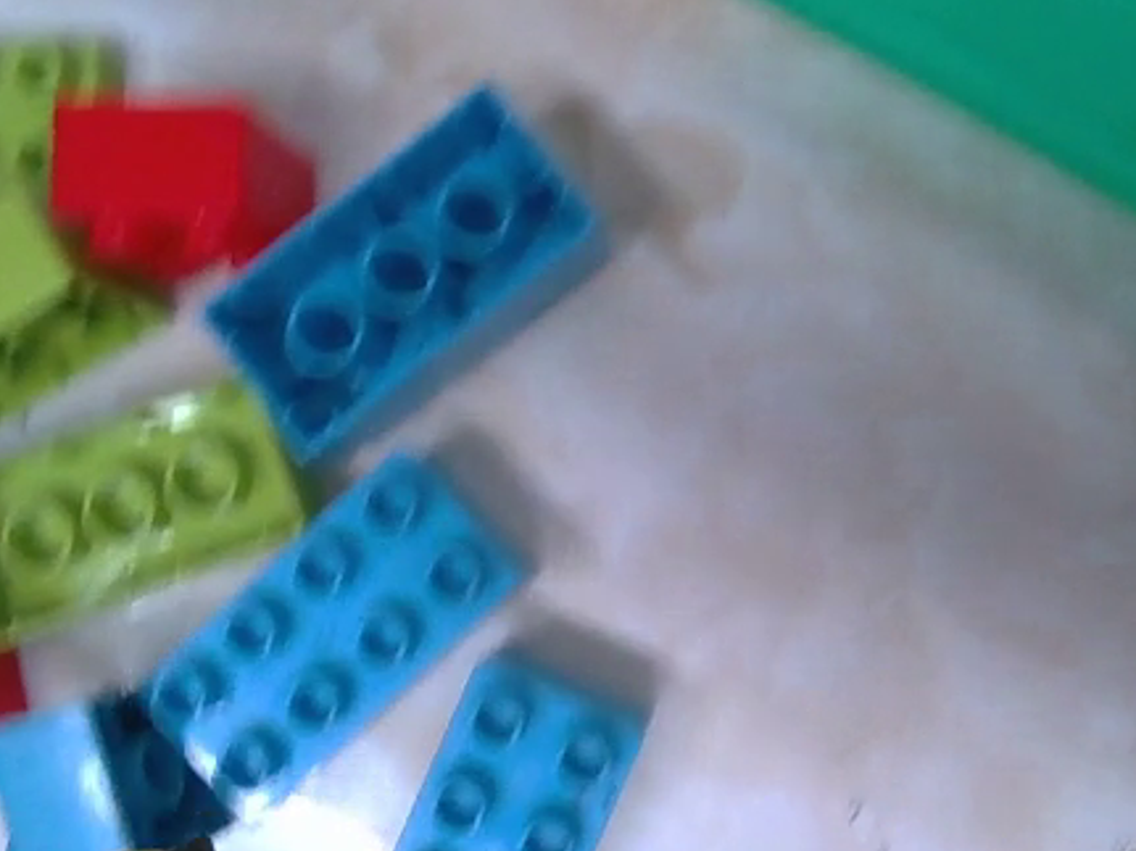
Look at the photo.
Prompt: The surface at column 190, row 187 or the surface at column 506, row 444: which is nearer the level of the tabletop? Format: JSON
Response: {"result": "surface at column 506, row 444"}

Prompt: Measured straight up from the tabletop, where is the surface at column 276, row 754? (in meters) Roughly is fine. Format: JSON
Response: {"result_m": 0.02}

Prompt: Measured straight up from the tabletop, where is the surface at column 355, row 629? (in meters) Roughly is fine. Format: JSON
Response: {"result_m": 0.02}

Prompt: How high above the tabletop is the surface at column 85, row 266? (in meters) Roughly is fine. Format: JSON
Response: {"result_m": 0.03}

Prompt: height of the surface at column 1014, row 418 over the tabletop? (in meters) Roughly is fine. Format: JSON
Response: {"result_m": 0.00}

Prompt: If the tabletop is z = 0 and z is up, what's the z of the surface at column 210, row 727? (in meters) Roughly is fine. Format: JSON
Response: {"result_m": 0.02}

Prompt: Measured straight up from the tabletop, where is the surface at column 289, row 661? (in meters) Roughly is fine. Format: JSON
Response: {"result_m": 0.02}

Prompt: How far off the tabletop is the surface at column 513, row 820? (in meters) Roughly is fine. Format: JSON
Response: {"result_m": 0.02}

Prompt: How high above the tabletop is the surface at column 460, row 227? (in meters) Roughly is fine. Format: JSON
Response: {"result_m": 0.02}

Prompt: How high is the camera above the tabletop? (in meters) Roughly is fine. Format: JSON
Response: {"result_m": 0.20}

